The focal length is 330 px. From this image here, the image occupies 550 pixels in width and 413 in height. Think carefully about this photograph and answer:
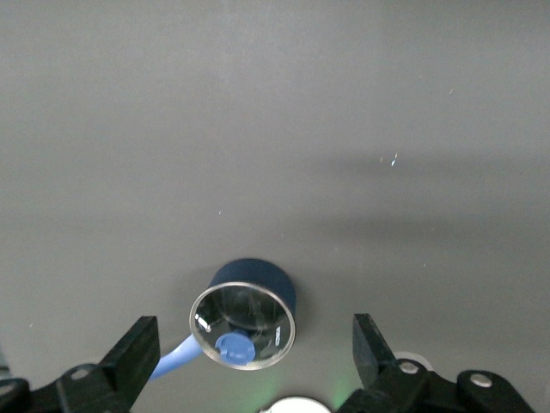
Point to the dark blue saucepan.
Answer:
[244,313]

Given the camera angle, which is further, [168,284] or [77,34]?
[168,284]

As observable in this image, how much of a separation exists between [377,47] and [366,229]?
0.867ft

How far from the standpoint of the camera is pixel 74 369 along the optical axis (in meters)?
0.104

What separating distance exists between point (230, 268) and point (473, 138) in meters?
0.418

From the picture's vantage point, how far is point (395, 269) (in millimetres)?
555

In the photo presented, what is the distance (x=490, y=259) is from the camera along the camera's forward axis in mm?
530

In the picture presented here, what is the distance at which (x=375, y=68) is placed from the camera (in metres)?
0.448

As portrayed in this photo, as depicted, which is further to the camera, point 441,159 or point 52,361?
point 52,361

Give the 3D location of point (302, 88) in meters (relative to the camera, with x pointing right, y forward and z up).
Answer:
(0.035, 0.467, 0.171)

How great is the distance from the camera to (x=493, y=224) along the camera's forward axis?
50.8 cm

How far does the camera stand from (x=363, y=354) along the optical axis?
0.134 meters

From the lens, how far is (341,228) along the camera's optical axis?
0.539 meters

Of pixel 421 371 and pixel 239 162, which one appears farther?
pixel 239 162

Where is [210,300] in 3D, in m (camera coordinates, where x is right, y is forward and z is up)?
(-0.107, 0.530, -0.144)

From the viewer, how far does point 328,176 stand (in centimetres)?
51.0

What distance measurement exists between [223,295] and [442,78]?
445 mm

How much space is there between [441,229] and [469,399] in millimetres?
477
